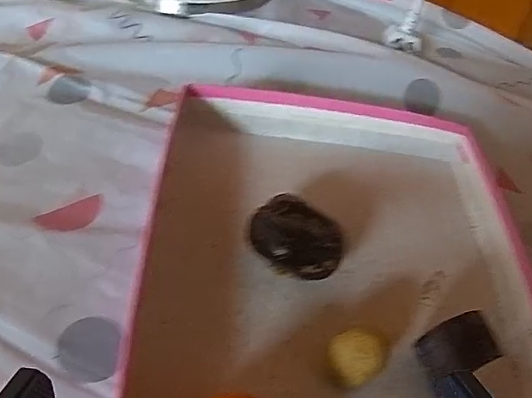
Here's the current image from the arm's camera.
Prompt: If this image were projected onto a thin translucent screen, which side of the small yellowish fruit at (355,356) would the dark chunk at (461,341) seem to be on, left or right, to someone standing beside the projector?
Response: right

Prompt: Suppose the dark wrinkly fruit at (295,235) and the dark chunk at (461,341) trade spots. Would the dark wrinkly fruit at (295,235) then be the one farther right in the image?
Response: yes

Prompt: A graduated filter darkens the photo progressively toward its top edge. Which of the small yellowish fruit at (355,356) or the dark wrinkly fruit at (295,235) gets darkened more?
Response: the dark wrinkly fruit

